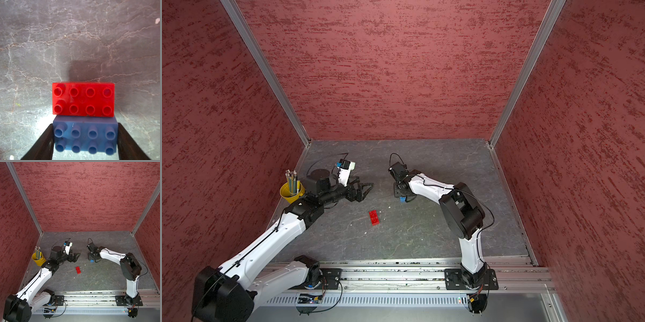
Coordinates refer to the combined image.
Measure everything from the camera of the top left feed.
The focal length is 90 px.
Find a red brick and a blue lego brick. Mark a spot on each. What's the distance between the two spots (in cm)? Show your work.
Red brick: pixel (83, 99), depth ≈ 8.9 cm
Blue lego brick: pixel (84, 140), depth ≈ 8.6 cm
Difference across the image ≈ 3.5 cm
Depth difference = 8.9 − 8.6 = 0.3 cm
Distance = √(difference across the image² + depth difference²) = √(3.5² + 0.3²) = 3.5 cm
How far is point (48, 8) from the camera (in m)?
0.125
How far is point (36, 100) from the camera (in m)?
0.135
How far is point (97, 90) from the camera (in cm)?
8.8
